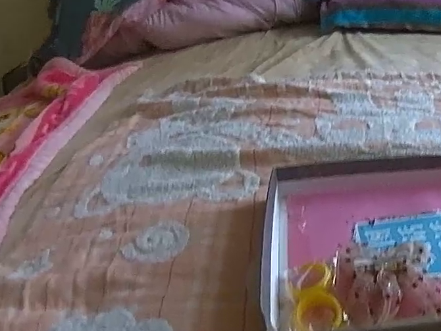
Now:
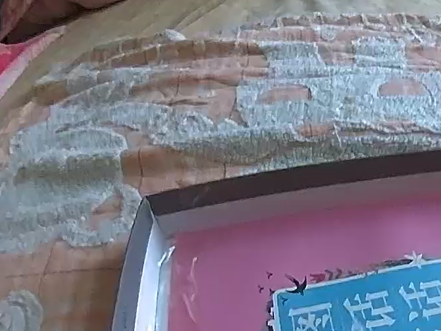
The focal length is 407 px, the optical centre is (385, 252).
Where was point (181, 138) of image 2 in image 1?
[283, 145]
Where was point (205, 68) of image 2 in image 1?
[289, 104]
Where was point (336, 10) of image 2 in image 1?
[380, 68]
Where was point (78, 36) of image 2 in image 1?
[158, 70]
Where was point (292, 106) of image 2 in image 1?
[357, 132]
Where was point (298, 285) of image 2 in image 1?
[370, 221]
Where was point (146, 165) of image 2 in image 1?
[258, 158]
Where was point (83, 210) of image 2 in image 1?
[213, 182]
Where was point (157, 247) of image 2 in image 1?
[278, 200]
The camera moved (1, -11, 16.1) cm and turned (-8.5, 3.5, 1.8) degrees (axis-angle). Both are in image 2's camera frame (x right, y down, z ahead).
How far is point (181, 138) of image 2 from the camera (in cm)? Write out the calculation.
Same point in image 1: (283, 145)
Lens distortion: too large to triangulate
Depth: about 33.2 cm
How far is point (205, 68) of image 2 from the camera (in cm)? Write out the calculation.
Same point in image 1: (289, 104)
Lens distortion: too large to triangulate
Depth: about 42.4 cm
